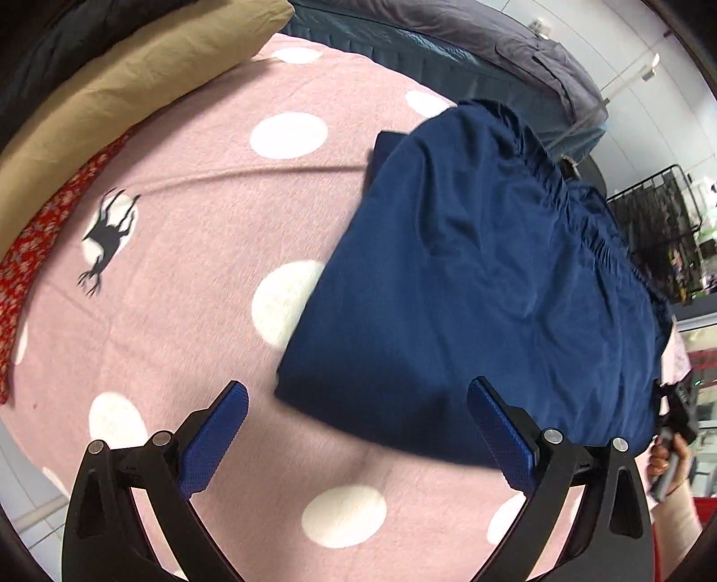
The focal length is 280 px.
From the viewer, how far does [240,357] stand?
0.653 feet

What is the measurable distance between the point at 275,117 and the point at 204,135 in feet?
0.26

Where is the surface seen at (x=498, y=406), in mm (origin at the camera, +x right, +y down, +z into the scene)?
(49, 37, 84)

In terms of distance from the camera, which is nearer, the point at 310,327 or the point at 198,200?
the point at 310,327

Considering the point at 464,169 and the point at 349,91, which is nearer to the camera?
the point at 464,169

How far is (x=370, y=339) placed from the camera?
0.480 feet

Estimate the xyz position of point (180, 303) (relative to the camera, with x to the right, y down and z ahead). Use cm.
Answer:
(-15.0, 0.0, 19.8)

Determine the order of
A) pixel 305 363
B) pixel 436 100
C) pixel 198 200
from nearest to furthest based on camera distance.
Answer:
pixel 305 363 → pixel 198 200 → pixel 436 100

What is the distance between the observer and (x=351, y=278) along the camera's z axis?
150 mm

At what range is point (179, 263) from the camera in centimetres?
20.1

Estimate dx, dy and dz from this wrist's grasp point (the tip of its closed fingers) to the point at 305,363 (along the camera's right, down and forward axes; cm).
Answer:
(-2.9, -0.2, 1.7)

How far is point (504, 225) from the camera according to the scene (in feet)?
0.60

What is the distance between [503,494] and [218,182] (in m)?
0.44

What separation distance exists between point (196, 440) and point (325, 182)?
223mm

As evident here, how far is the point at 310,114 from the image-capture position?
0.24 metres

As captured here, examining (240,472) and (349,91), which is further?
(349,91)

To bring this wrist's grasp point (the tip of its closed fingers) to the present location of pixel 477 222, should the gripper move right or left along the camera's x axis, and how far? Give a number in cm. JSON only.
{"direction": "right", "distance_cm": 8.1}

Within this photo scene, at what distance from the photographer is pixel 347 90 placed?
26.5 centimetres

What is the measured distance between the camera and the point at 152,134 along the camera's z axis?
0.21m

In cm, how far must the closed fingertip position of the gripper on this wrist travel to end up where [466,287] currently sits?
9.1

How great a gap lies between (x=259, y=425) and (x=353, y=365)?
10.8 cm

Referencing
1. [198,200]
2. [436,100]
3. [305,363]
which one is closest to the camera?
[305,363]

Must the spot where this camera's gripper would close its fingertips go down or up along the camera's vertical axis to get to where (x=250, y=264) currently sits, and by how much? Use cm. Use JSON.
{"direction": "up", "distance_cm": 6.6}

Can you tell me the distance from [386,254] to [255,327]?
119 millimetres

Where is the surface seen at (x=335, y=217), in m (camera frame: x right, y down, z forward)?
(-0.019, -0.072, 0.225)

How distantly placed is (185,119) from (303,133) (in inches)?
5.99

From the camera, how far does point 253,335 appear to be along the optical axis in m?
0.20
